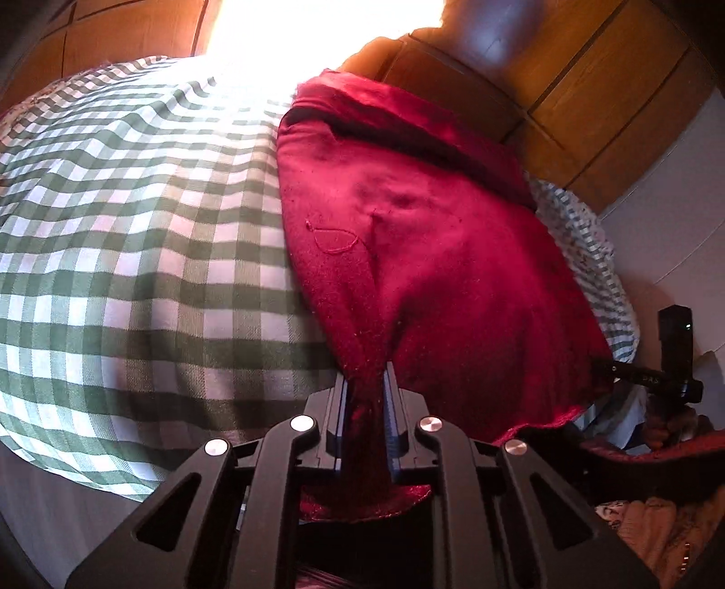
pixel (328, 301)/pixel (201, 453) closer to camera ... Pixel (201, 453)
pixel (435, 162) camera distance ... 31 cm
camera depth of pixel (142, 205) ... 12 cm
